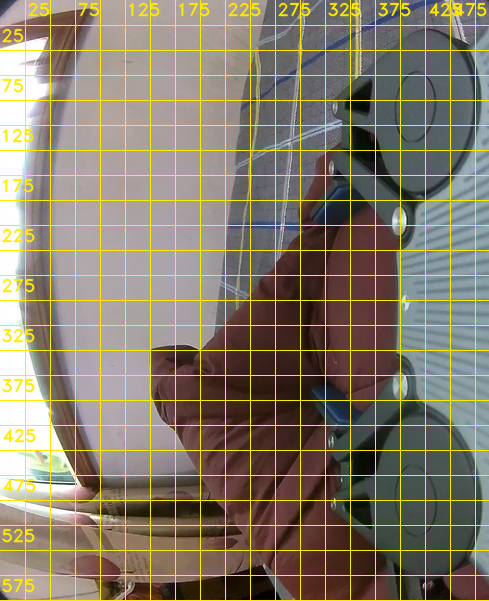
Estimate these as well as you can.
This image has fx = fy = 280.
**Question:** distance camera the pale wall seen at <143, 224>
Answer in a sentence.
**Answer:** The depth of the pale wall seen at <143, 224> is 44.9 cm.

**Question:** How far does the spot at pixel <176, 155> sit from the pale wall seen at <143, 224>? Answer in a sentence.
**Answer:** The distance separating the pale wall seen at <143, 224> and the spot at pixel <176, 155> is roughly 13.5 cm.

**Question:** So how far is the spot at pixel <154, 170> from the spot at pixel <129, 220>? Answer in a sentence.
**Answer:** The spot at pixel <129, 220> lies at a distance from the spot at pixel <154, 170> of about 9.7 cm.

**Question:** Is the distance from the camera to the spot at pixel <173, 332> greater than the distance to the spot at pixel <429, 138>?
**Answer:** Yes.

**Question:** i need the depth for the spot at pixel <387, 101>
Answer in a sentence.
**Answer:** Along the camera's viewing axis, the spot at pixel <387, 101> is 5.2 cm out.

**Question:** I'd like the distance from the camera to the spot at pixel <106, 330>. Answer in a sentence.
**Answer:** The distance between the lens and the spot at pixel <106, 330> is 47.6 cm.

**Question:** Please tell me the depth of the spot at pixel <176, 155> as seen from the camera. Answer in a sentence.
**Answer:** The depth at the spot at pixel <176, 155> is 43.3 cm.

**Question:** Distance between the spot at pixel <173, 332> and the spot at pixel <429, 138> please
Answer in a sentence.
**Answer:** Between the spot at pixel <173, 332> and the spot at pixel <429, 138>, the distance is 53.2 cm.

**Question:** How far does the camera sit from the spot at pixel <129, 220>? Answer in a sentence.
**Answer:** The depth of the spot at pixel <129, 220> is 43.9 cm.

